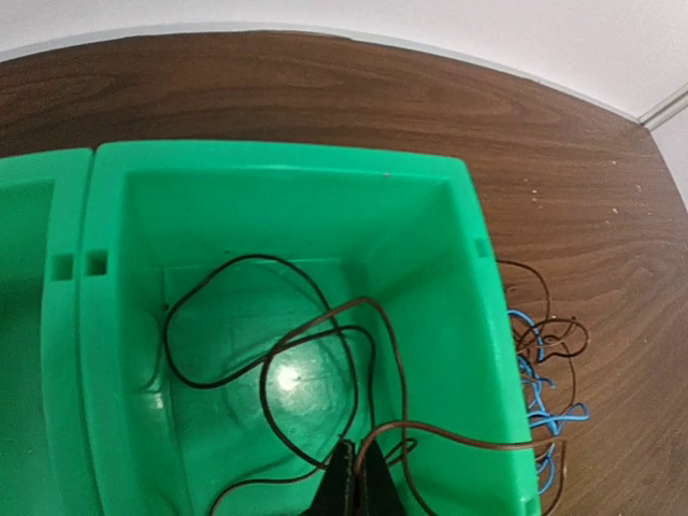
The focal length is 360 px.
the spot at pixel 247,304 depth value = 6.2 inches
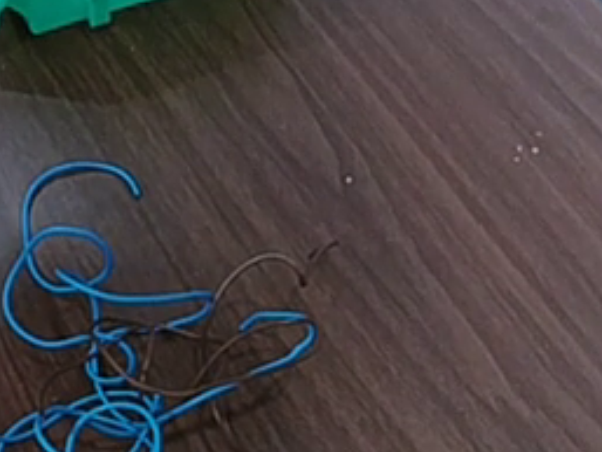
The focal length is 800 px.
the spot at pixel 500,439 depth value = 11.6 inches
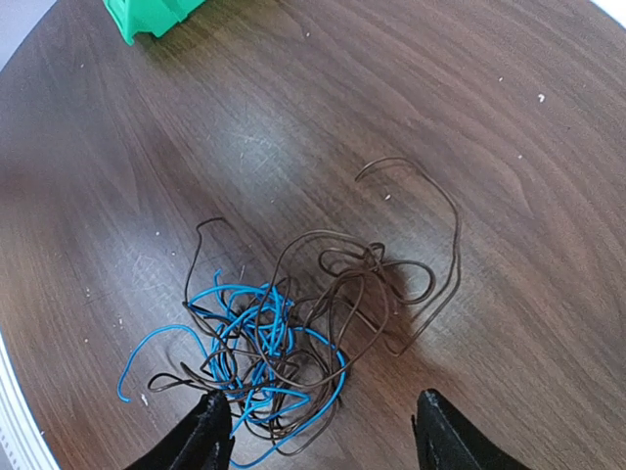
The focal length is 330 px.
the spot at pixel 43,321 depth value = 9.4 inches
